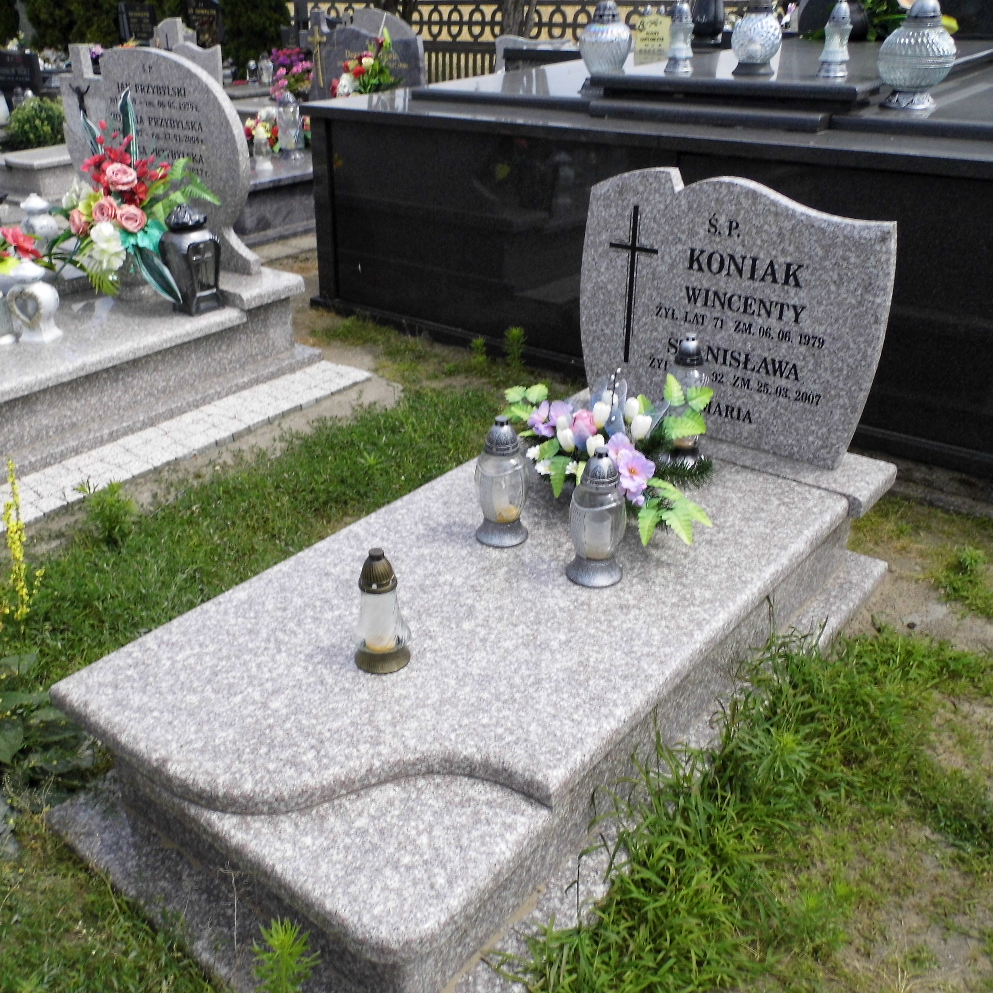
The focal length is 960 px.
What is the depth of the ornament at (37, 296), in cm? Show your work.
Endpoints: (21, 262), (47, 343)
Physical size ~ 30.7 cm
Size in pixels = sqrt((47 - 21)**2 + (343 - 262)**2) = 85 px
Distance = focal length * physical size / size in pixels = 960 * 30.7 / 85 = 346.7 cm
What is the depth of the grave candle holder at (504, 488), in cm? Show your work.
Endpoints: (501, 415), (501, 547)
Physical size ~ 31.1 cm
Size in pixels = 547 - 415 = 132 px
Distance = focal length * physical size / size in pixels = 960 * 31.1 / 132 = 226.2 cm
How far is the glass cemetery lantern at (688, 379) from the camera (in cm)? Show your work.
Endpoints: (690, 332), (688, 468)
Physical size ~ 34.7 cm
Size in pixels = sqrt((690 - 688)**2 + (468 - 332)**2) = 136 px
Distance = focal length * physical size / size in pixels = 960 * 34.7 / 136 = 244.9 cm
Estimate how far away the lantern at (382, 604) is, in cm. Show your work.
Endpoints: (381, 548), (380, 674)
Physical size ~ 24.1 cm
Size in pixels = sqrt((381 - 380)**2 + (674 - 548)**2) = 126 px
Distance = focal length * physical size / size in pixels = 960 * 24.1 / 126 = 183.6 cm
